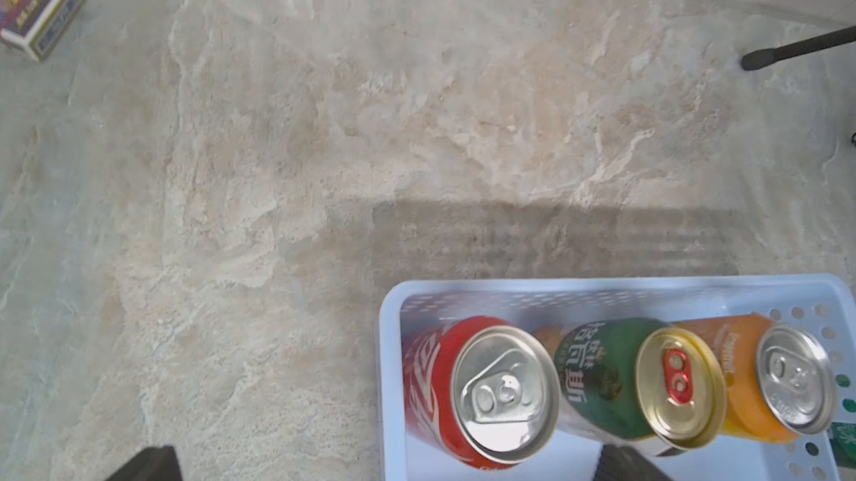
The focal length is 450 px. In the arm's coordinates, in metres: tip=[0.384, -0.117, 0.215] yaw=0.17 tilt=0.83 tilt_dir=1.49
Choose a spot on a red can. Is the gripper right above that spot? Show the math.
Red can: pixel (482, 394)
Going straight down, the gripper lands at: (303, 402)
Error right in the picture ≈ 0.066 m
Error up in the picture ≈ 0.008 m
Picture right, in the arm's axes = (cos(yaw), sin(yaw)) = (cos(0.17), sin(0.17)) = (0.986, 0.169)
Picture up, in the arm's axes = (-sin(yaw), cos(yaw)) = (-0.169, 0.986)
Move = error right · picture right + error up · picture up = 0.066 · (0.986, 0.169) + 0.008 · (-0.169, 0.986) = (0.064, 0.019) m
Goal = tip + move = (0.384, -0.117) + (0.064, 0.019) = (0.448, -0.098) m
Distance to move = √(0.064² + 0.019²) = 0.067 m
Lined up (within 0.02 m)? 0.067 ≥ 0.02, so no
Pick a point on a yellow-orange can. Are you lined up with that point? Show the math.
Yellow-orange can: pixel (774, 360)
Going straight down, the gripper lands at: (303, 402)
Error right in the picture ≈ 0.234 m
Error up in the picture ≈ 0.022 m
Picture right, in the arm's axes = (cos(yaw), sin(yaw)) = (cos(0.17), sin(0.17)) = (0.986, 0.169)
Picture up, in the arm's axes = (-sin(yaw), cos(yaw)) = (-0.169, 0.986)
Move = error right · picture right + error up · picture up = 0.234 · (0.986, 0.169) + 0.022 · (-0.169, 0.986) = (0.227, 0.061) m
Goal = tip + move = (0.384, -0.117) + (0.227, 0.061) = (0.611, -0.056) m
Distance to move = √(0.227² + 0.061²) = 0.235 m
Lined up (within 0.02 m)? 0.235 ≥ 0.02, so no
